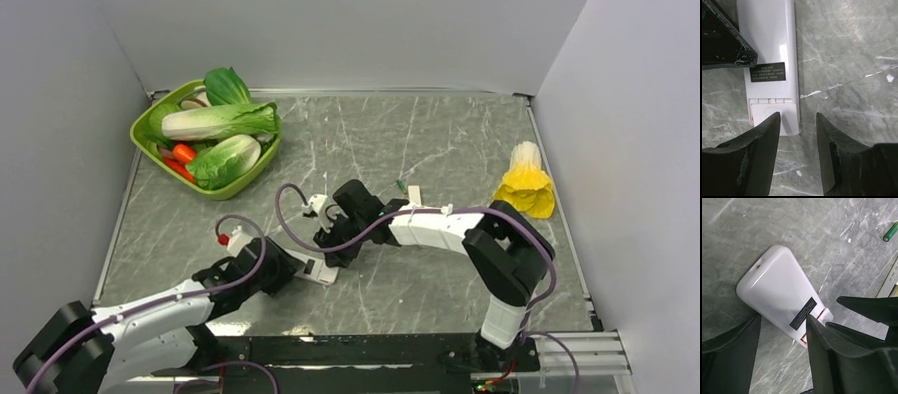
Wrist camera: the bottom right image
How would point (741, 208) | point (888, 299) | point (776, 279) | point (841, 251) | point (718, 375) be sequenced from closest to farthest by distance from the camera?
point (718, 375)
point (741, 208)
point (776, 279)
point (888, 299)
point (841, 251)

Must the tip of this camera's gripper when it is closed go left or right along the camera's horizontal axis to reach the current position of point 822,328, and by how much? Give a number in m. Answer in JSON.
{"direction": "right", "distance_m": 0.031}

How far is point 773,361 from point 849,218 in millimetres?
193

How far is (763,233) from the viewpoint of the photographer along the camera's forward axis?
0.121 meters

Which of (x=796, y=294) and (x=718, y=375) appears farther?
(x=796, y=294)

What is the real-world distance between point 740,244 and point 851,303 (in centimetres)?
14.7

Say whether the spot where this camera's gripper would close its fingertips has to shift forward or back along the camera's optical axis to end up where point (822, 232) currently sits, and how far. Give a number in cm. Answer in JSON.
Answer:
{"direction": "forward", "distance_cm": 1.9}

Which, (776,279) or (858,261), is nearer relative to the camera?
(776,279)

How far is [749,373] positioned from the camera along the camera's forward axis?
109 mm

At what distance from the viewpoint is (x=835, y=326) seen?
187mm

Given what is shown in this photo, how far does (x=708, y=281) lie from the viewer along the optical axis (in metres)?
0.106

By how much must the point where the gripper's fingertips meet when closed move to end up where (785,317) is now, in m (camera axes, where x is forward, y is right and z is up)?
(0.001, 0.003, -0.001)

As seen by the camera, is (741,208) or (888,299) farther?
(888,299)

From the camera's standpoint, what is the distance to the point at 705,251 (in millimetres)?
98

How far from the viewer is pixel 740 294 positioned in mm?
116

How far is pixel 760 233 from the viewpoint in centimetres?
11.9

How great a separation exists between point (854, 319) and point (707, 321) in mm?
282

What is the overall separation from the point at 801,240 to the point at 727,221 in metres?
0.070

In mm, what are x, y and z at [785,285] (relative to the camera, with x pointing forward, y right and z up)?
(135, -12, 9)

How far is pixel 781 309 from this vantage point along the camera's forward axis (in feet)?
0.466

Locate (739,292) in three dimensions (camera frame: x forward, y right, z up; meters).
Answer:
(0.117, -0.046, 0.002)

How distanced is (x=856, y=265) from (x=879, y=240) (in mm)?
63

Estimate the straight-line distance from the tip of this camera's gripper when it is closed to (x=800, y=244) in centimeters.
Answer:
7.0

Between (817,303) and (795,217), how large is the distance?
0.289ft

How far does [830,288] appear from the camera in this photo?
0.219 meters

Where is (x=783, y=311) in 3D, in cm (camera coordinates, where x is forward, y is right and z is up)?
(14.5, -1.5, -1.4)

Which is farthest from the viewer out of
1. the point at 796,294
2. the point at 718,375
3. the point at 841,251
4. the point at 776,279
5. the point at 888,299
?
the point at 841,251
